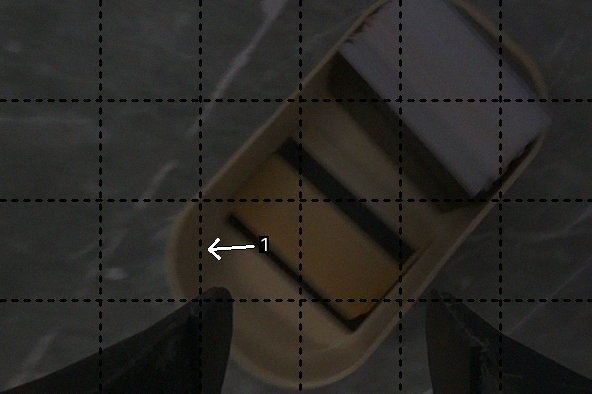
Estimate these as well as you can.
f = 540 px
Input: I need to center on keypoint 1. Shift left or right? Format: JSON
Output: {"estimate": "left"}
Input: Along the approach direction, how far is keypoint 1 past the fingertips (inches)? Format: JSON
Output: {"estimate_in": 3}
